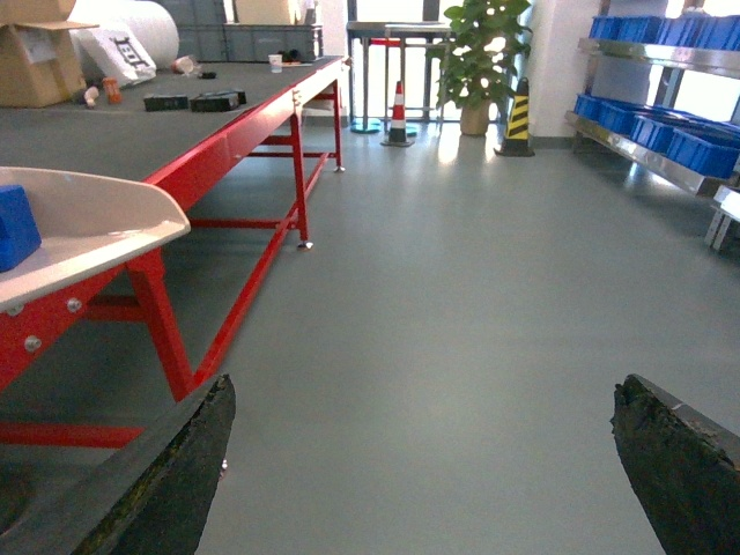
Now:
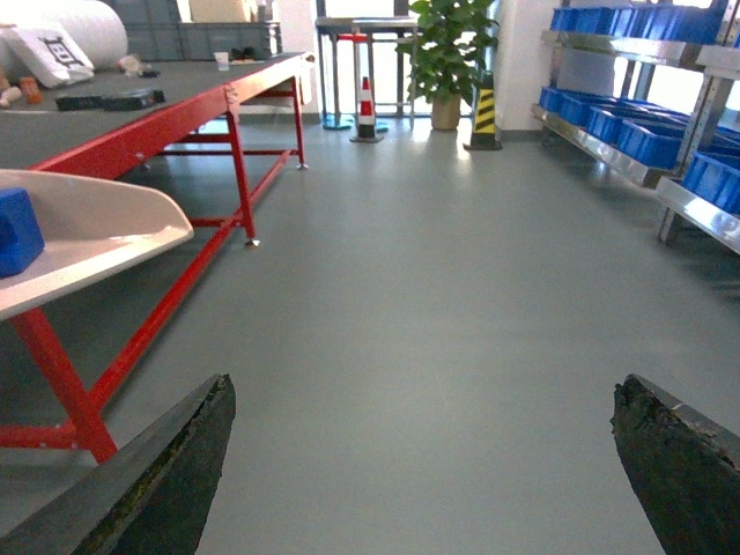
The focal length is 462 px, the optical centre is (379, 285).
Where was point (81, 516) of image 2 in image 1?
on the gripper
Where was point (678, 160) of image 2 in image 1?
[734, 170]
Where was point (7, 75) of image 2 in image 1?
[84, 75]
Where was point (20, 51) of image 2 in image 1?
[93, 51]
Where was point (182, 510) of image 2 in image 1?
on the gripper
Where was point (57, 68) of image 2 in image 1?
[126, 68]
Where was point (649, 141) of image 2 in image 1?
[704, 150]
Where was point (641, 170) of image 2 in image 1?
[695, 179]
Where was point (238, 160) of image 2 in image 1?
[299, 162]
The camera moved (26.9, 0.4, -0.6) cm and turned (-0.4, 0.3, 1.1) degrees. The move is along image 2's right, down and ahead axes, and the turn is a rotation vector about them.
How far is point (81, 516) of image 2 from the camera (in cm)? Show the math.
Same point in image 1: it moves with the camera, so can't triangulate
Estimated depth: about 6.0 cm
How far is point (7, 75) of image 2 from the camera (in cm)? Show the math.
Same point in image 1: (84, 75)
Lens distortion: small
Without the rotation = (84, 75) rotated by (0.4, -0.3, -1.1) degrees = (76, 76)
Shift in x = 76 - 7 = 69 px
Pixels from centre = 76 - 379 = -303 px
Depth = (focal length * move right - pixels from centre * move ahead) / shift = (462 * 26.9 - (-303) * (-0.6)) / 69 = (12427.8 - 181.8) / 69 = 12246 / 69 = 177.5 cm
